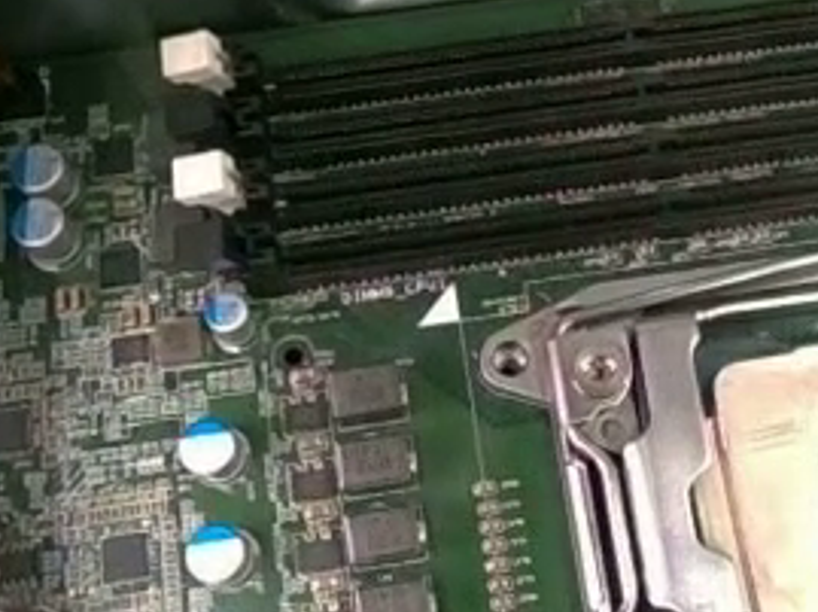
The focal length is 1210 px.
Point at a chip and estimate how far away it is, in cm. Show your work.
Location: (378, 461)
Opposite edges: (338, 469), (413, 457)
Apparent size = √((413 - 338)² + (469 - 457)²) = 76 px
Actual size ≈ 1.1 cm
Depth = focal length × actual size / apparent size = 1210 × 1.1 / 76 = 17.5 cm
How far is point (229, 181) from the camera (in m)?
0.172
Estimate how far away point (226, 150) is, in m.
0.178
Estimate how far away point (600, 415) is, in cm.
17.7
